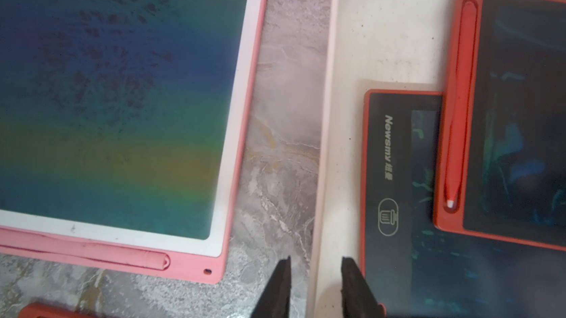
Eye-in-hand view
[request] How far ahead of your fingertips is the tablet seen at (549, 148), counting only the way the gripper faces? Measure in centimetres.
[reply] 5.5
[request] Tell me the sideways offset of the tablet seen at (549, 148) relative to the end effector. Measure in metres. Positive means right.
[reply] +0.137
